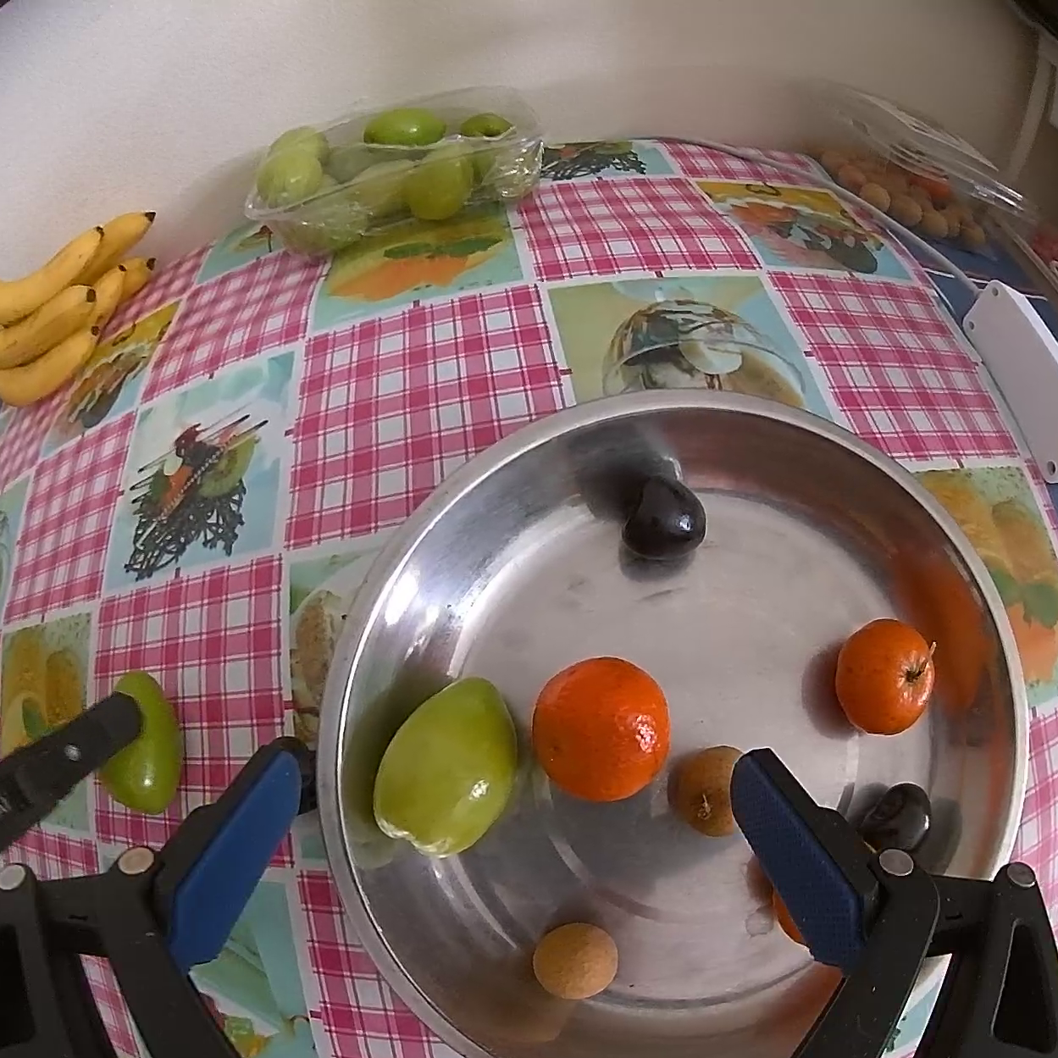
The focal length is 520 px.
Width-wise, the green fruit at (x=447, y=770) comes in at 3.5 centimetres.
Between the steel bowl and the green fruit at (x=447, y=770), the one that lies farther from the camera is the steel bowl.
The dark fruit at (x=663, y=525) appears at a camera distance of 15.8 centimetres.
